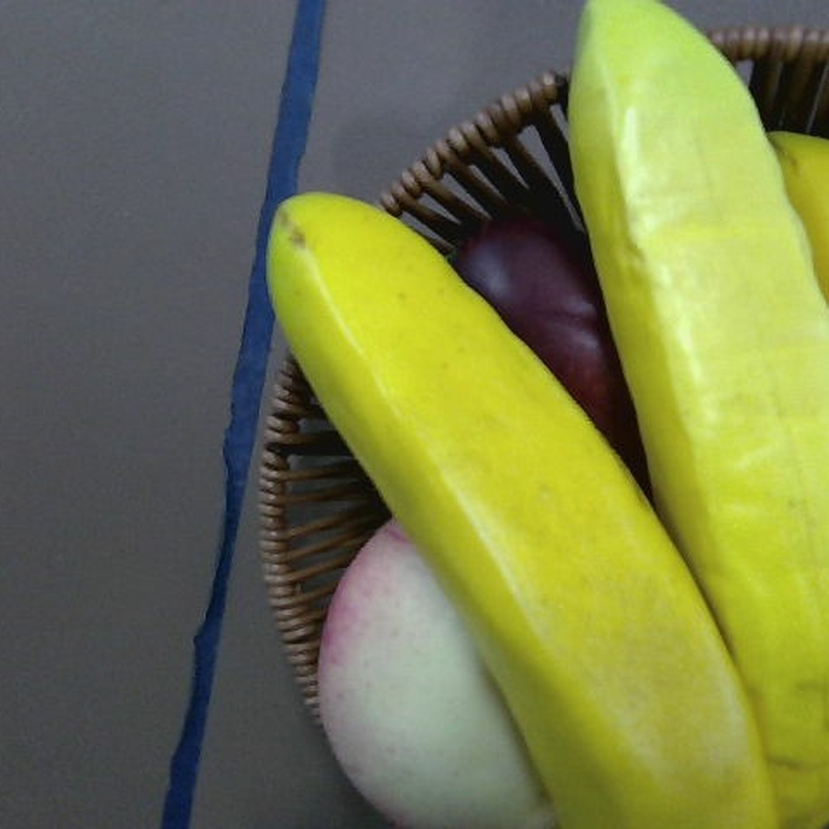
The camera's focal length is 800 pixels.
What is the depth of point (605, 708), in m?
0.128
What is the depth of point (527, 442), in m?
0.140
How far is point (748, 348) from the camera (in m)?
0.137
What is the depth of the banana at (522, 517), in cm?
14.4
